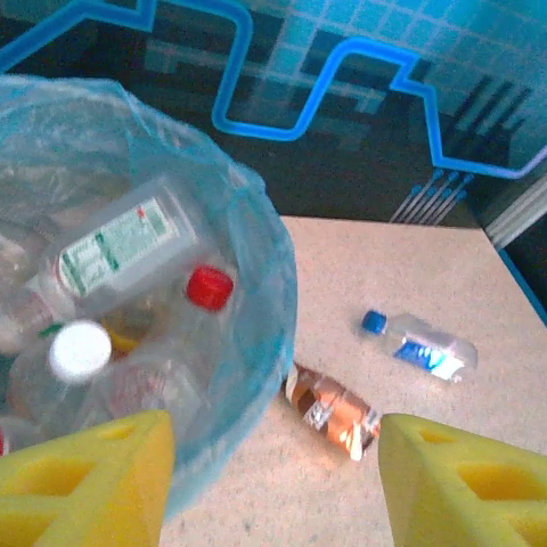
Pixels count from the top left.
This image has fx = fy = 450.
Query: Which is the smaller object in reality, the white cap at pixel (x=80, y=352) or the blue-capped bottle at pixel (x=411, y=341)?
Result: the white cap
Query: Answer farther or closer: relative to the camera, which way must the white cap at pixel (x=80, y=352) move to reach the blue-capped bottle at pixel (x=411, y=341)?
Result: farther
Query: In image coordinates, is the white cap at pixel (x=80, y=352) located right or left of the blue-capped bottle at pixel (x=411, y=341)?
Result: left
